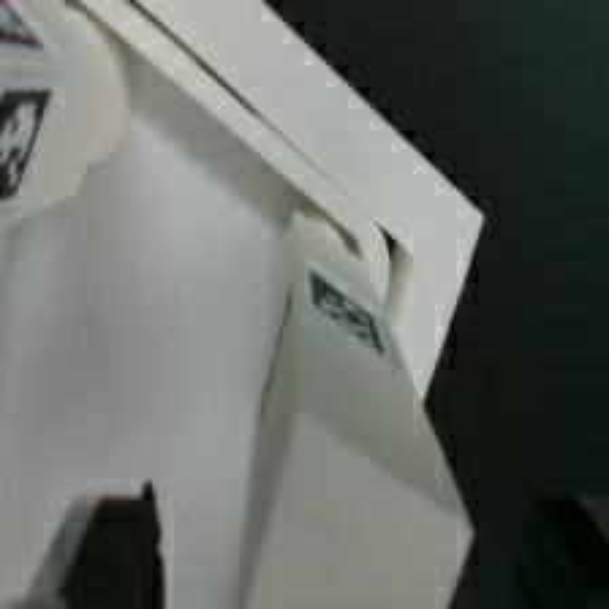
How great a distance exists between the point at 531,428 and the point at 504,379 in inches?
0.82

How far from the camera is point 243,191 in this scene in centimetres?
18.8

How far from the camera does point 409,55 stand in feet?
0.607

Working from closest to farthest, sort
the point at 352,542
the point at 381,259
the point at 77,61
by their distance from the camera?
the point at 352,542, the point at 77,61, the point at 381,259

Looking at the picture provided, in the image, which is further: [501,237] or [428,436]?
[501,237]

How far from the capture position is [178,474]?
0.204 metres

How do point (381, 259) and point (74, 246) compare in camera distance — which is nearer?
point (381, 259)

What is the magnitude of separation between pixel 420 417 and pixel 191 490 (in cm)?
14.5

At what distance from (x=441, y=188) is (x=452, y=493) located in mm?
106

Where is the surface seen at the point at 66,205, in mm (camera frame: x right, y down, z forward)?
(-104, -23, 185)

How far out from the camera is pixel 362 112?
160mm

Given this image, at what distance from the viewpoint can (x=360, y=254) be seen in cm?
16.9

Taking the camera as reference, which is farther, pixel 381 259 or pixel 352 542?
pixel 381 259

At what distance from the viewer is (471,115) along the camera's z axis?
190 mm

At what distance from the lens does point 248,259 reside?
0.629 feet

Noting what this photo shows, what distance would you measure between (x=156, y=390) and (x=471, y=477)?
6.04 inches

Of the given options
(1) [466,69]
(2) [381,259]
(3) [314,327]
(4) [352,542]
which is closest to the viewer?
(4) [352,542]

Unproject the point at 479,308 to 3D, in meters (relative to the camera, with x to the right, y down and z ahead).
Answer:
(0.080, 0.002, 0.201)

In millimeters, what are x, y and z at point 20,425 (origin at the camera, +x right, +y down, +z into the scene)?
(-132, 32, 197)

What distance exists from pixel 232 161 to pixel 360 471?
0.136 meters

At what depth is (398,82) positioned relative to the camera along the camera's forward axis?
186 mm

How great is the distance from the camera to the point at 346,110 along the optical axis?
0.159 metres

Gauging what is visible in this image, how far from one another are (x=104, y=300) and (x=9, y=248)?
41 millimetres
